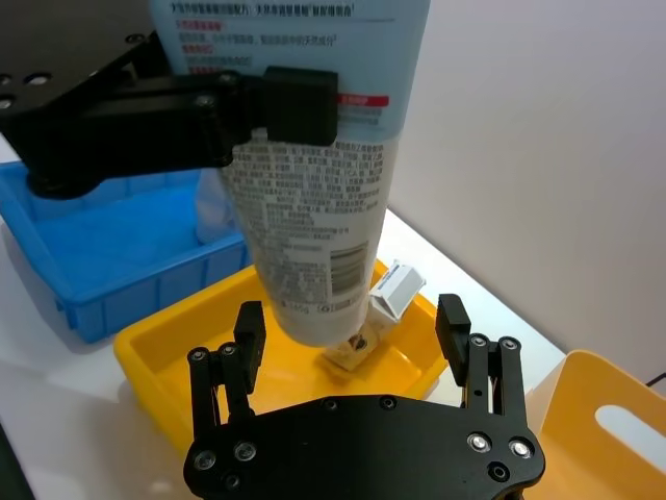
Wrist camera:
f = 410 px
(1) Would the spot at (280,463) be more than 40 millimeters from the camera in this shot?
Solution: Yep
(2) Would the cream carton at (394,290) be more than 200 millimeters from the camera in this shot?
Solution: Yep
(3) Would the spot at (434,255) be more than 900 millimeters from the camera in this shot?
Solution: Nope
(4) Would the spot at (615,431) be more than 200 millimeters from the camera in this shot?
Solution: Yep
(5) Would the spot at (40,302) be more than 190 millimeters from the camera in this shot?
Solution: Yep
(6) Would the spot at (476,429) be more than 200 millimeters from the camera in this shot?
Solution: Nope
